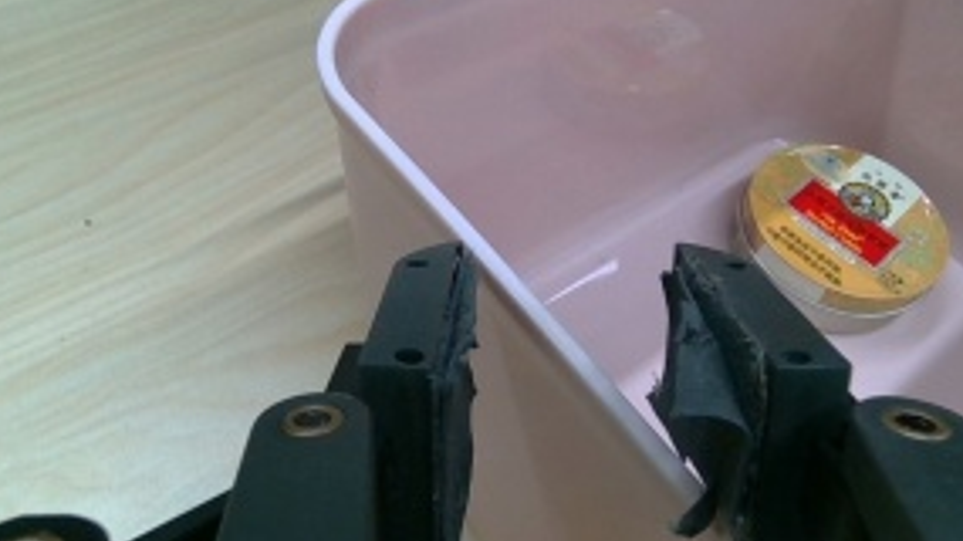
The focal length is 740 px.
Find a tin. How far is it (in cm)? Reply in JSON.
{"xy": [846, 224], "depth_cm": 25.0}
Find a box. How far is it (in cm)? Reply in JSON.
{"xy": [552, 437], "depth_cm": 11.0}
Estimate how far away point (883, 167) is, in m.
0.268
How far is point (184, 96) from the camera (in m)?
0.297
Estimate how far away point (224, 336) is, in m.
0.233
